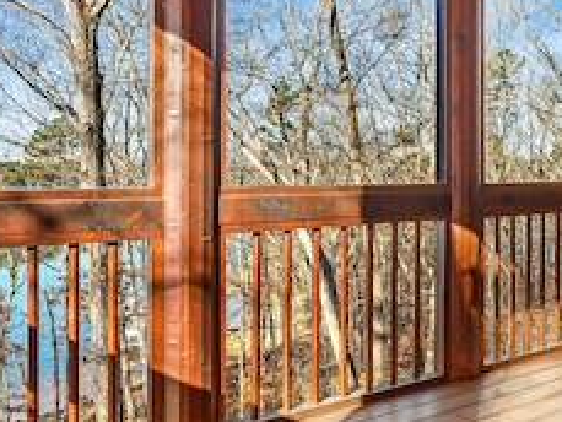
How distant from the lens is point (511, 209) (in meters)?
3.72

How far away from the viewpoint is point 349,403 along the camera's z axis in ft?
10.9

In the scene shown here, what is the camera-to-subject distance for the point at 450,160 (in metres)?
3.49

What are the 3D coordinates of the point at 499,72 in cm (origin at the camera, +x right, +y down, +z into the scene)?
(177, -113, 501)

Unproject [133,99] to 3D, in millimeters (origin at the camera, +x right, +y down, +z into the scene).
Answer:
(-891, -735, 4563)

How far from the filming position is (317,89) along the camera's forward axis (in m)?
5.16

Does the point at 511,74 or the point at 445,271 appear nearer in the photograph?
the point at 445,271

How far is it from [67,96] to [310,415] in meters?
2.63

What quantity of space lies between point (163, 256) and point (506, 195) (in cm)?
196

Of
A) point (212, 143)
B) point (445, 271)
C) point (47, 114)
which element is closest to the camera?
point (212, 143)

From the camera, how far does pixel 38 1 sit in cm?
447

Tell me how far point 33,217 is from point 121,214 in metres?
0.31

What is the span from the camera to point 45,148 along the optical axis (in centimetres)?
449

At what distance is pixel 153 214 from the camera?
9.53ft

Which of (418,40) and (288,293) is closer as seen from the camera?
(288,293)

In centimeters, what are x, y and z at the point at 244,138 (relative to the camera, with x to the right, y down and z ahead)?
(-23, -55, 510)

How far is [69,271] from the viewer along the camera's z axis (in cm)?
281

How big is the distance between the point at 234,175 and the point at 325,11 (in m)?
1.44

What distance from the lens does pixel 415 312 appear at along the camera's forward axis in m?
3.69

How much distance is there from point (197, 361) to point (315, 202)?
2.90ft

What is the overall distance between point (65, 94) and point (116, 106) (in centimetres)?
30

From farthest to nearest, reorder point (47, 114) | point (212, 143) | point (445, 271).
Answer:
point (47, 114) > point (445, 271) > point (212, 143)

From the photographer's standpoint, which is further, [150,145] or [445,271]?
[445,271]
